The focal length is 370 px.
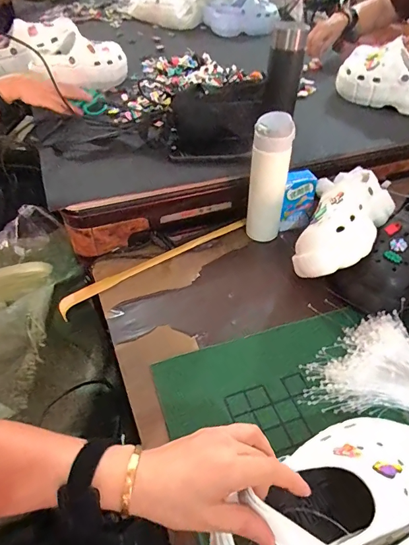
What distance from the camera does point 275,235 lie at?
2.352ft

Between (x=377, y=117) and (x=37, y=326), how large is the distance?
2.960 feet

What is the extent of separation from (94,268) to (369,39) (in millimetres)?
1156

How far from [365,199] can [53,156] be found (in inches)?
22.74

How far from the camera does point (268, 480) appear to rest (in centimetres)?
29.0

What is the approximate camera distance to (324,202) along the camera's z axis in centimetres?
64.4

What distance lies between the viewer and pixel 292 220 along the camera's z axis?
726 millimetres

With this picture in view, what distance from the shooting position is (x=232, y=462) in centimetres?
28.3

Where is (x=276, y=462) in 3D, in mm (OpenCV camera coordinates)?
(57, 151, 293)

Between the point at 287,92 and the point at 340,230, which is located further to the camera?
the point at 287,92

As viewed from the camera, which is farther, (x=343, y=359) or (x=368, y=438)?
(x=343, y=359)

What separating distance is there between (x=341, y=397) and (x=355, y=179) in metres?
0.371

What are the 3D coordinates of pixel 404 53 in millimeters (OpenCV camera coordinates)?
(471, -514, 875)

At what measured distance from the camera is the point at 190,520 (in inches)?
11.15

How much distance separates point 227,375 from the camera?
512 mm

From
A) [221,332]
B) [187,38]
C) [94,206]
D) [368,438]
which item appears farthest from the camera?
[187,38]

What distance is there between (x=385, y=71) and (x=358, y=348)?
0.709 m

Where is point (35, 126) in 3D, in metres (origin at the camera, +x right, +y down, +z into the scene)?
(-0.377, -0.325, 0.820)

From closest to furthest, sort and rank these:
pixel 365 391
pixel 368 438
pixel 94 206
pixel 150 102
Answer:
pixel 368 438, pixel 365 391, pixel 94 206, pixel 150 102

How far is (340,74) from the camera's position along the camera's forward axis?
942mm

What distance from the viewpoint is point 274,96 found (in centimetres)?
68.1

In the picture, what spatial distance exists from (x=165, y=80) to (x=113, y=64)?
0.442 feet

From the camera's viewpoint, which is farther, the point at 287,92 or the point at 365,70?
the point at 365,70
